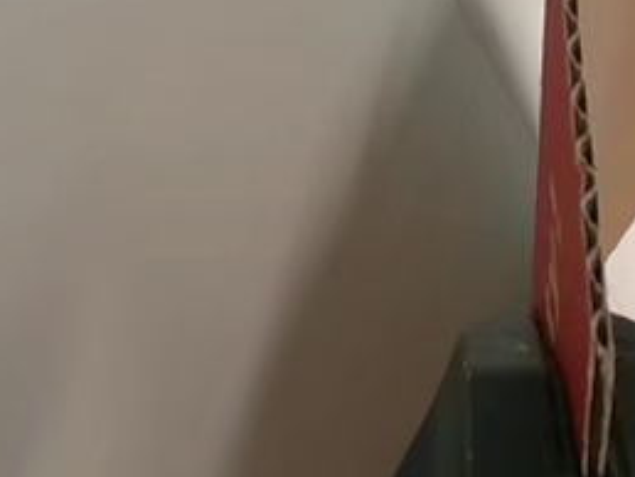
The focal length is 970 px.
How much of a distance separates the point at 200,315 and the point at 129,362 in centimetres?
2.1

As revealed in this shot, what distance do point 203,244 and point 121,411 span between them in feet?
0.133

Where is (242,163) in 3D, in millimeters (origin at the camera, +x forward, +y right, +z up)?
(217, -16, 16)

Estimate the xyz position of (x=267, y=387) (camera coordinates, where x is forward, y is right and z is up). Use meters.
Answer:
(0.204, -0.010, -0.031)

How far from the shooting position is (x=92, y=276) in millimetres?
176

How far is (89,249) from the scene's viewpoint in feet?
0.580

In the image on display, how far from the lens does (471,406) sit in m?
0.069

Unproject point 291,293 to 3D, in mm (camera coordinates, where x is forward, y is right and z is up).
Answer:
(218, -5, -12)

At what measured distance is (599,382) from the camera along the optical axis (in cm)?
6.7

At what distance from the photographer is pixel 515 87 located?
1.222 ft

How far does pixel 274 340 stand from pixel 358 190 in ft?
0.188

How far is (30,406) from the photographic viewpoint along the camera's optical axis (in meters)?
0.158

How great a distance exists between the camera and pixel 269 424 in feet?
0.662

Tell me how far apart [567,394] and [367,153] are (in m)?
0.195

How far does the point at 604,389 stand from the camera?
2.62 inches

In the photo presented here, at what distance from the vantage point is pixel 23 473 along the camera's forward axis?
154 mm

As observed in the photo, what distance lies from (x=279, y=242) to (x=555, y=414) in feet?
0.506
